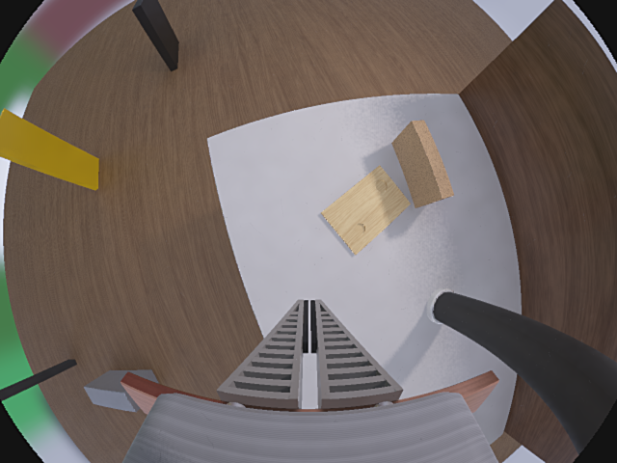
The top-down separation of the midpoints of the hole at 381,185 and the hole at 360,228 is 0.109 meters.
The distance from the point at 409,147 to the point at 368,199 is 0.147 meters.
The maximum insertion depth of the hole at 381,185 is 0.007 meters.
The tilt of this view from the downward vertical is 5 degrees.
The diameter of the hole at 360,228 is 0.023 meters.
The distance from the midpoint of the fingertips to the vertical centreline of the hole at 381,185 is 0.243 meters.
